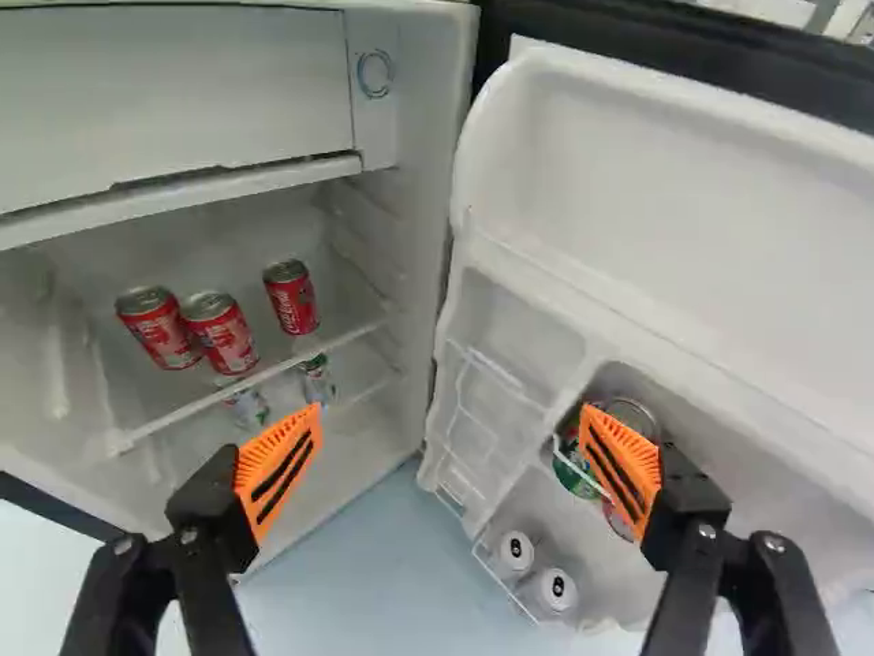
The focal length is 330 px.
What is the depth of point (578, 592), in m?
0.48
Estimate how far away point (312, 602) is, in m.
0.58
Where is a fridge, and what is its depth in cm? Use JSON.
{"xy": [544, 205], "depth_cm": 28.3}
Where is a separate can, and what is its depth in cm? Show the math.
Pixel: (146, 310)
Endpoints: (140, 342), (179, 312)
Apparent size = √((179 - 140)² + (342 - 312)²) = 49 px
Actual size ≈ 5.7 cm
Distance from the camera = focal length × actual size / apparent size = 330 × 5.7 / 49 = 38.4 cm
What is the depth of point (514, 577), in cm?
50.8
